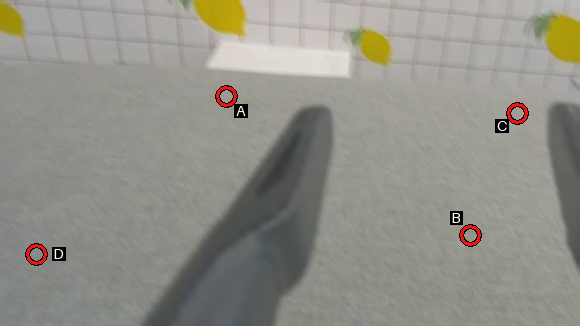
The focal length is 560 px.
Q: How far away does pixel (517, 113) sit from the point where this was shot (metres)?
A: 0.387 m
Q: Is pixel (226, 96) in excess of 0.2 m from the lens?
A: Yes
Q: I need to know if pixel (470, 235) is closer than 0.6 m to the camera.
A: Yes
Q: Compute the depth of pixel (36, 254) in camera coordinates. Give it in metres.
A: 0.293 m
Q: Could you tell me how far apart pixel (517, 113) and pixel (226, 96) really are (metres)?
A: 0.212 m
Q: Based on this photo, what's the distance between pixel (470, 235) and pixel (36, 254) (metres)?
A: 0.208 m
